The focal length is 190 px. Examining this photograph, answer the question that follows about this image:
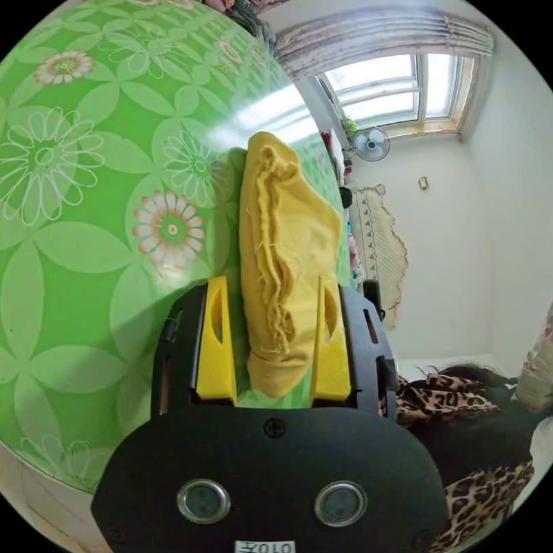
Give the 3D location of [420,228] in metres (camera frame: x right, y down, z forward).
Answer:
(2.194, -0.731, 2.462)

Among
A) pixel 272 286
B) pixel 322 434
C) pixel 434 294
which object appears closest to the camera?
pixel 322 434

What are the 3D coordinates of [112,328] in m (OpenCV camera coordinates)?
(-0.110, 0.035, 0.099)

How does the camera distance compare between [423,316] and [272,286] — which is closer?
[272,286]

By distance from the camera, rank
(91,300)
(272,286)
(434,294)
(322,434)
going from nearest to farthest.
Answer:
(322,434) < (91,300) < (272,286) < (434,294)

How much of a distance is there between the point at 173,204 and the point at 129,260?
0.063m

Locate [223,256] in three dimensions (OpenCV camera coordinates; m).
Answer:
(-0.056, -0.021, 0.198)

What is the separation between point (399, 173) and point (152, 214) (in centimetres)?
354.6

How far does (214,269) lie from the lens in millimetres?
185

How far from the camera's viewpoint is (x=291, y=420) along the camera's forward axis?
4.8 cm

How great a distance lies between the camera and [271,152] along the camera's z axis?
7.86 inches

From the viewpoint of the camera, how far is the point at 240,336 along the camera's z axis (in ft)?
0.681

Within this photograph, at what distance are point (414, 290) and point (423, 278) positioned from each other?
236mm

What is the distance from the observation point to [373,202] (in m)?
2.717

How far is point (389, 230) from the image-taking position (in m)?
2.660

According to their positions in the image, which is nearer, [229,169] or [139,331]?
[139,331]

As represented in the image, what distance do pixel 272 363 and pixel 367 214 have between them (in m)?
3.118

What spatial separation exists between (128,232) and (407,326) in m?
3.457

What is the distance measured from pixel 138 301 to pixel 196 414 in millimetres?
107

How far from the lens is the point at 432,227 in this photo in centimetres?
236.7

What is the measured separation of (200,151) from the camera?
175 millimetres

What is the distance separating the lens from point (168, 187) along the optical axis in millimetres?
144

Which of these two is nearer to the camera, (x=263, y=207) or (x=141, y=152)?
(x=141, y=152)
